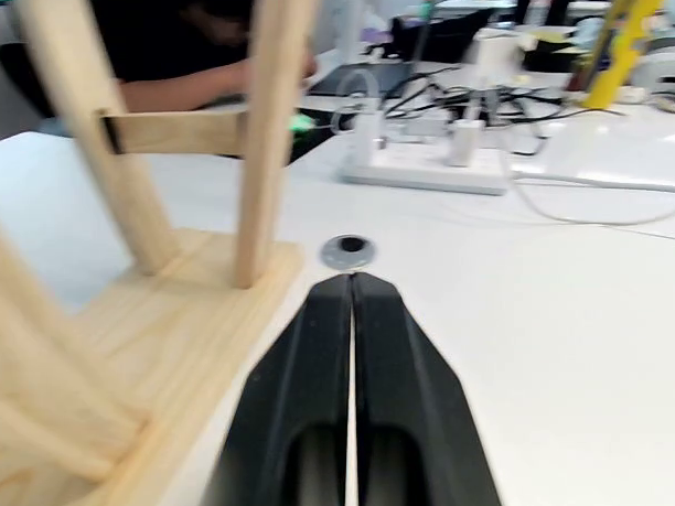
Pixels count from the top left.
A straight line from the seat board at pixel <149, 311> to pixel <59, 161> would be 46.8 centimeters long.
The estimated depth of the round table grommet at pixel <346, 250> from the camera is 33.8 centimeters.
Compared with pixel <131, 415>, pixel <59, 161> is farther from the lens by 38.2 centimeters.
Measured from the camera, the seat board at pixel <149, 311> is 26.3 centimeters away.
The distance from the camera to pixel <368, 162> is 44.8 centimeters.
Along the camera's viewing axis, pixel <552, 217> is 37.2 centimeters out.
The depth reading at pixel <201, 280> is 29.0 centimeters.
